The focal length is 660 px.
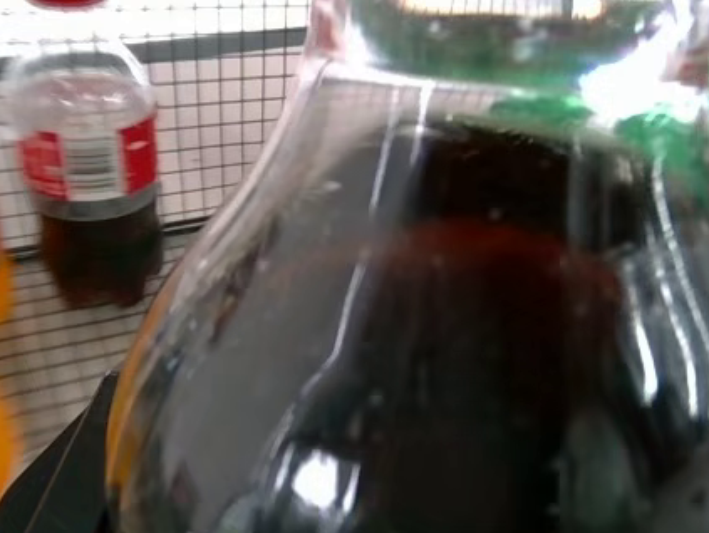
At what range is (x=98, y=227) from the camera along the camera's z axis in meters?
0.295

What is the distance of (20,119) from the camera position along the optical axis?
27.4cm

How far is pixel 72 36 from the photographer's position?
272mm

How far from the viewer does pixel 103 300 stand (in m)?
0.325

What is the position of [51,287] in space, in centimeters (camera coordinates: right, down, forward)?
(-15.8, 1.1, 34.2)

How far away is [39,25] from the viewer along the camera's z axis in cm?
26.8

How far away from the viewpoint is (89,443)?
0.235 feet

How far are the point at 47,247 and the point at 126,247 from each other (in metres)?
0.035

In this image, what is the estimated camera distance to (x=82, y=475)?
6.8cm

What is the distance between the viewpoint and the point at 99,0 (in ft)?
0.909

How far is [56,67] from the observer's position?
10.61 inches

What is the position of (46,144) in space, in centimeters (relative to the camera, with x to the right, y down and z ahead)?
(-12.7, -5.0, 27.5)

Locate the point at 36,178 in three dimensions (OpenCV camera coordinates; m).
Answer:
(-0.135, -0.037, 0.281)
